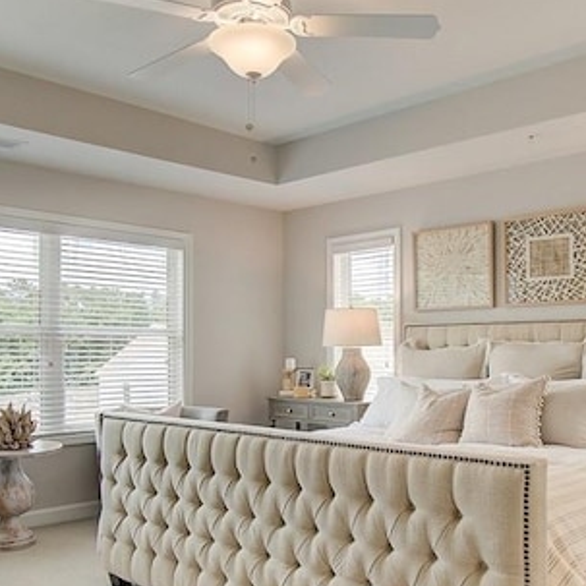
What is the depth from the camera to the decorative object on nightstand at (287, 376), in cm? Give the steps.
Edge pixels: (292, 357), (285, 395)
True size across the line of sight: about 33.0 cm
Size in the image = sqrt((292 - 285)^2 + (395 - 357)^2) = 39 px
Focal length: about 720 px
Distance = focal length * true size / size in the image = 720 * 33.0 / 39 = 609.2 cm
